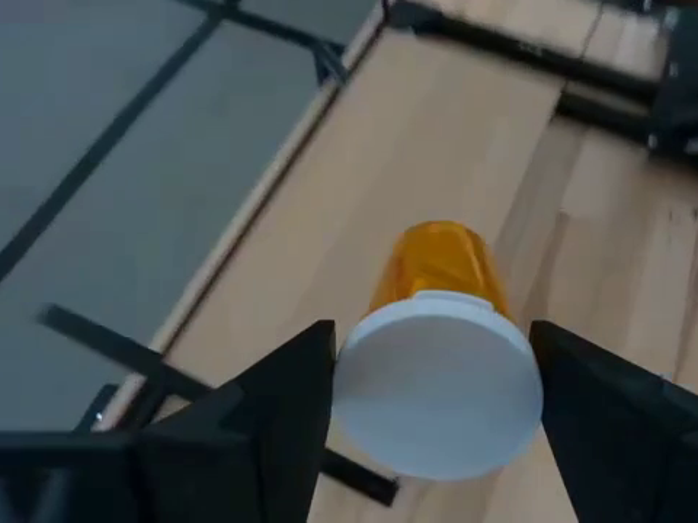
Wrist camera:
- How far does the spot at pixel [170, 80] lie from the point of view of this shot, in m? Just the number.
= 1.703
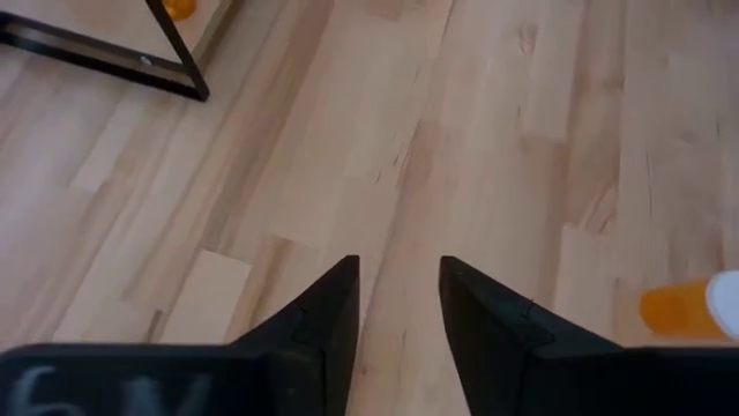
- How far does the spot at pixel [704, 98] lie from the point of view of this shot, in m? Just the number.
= 0.368
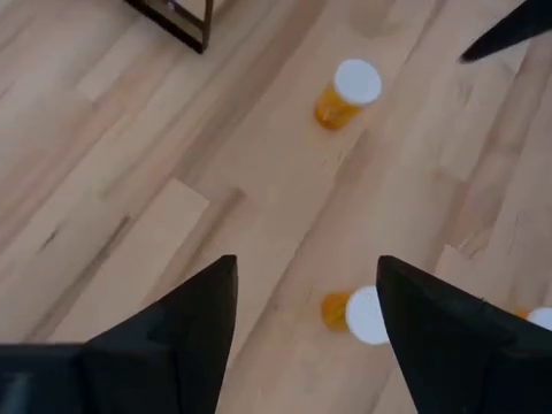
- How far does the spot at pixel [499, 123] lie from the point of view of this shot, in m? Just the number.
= 0.459
